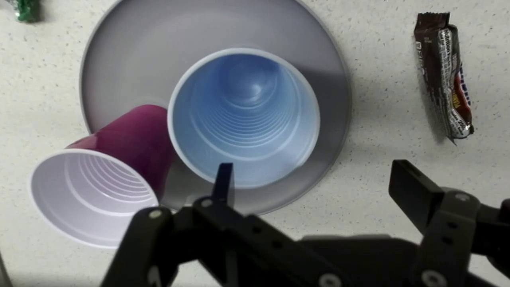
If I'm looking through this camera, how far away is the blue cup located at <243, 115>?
around 28.0 centimetres

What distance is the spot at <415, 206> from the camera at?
around 13.5 centimetres

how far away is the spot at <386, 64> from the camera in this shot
around 28.2 centimetres

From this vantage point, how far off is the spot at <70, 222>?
around 22.8 centimetres

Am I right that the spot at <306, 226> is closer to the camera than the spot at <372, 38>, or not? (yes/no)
no

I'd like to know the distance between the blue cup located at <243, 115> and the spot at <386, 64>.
around 14.8 centimetres

